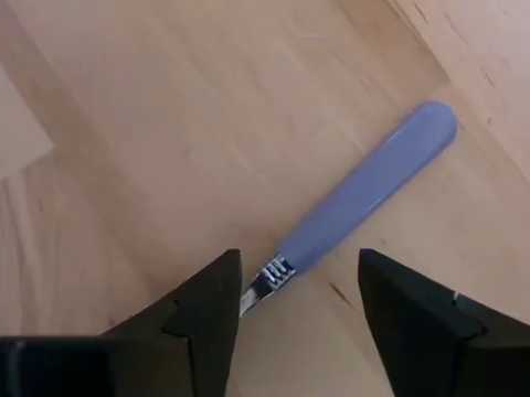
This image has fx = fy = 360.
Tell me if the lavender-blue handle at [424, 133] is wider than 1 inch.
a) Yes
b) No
b
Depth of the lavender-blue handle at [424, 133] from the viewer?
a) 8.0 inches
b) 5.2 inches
b
